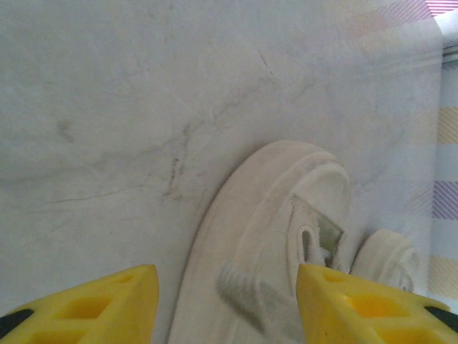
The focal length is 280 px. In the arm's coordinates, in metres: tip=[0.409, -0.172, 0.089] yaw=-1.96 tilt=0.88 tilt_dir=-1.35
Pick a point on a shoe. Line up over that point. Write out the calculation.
Shoe: at (265, 208)
Where the gripper would land: (132, 244)
Gap right in the image ≈ 0.059 m
Gap up in the image ≈ 0.015 m
Image right, in the arm's axes = (cos(yaw), sin(yaw)) = (cos(-1.96), sin(-1.96)) = (-0.379, -0.925)
Image up, in the arm's axes = (-sin(yaw), cos(yaw)) = (0.925, -0.379)
Move = gap right × image right + gap up × image up = 0.059 × (-0.379, -0.925) + 0.015 × (0.925, -0.379) = (-0.008, -0.060) m
Target = tip + move = (0.409, -0.172) + (-0.008, -0.060) = (0.401, -0.232) m
Distance to move = √((-0.008)² + (-0.060)²) = 0.061 m
Lined up to begin with (within 0.02 m)? 0.061 ≥ 0.02, so no
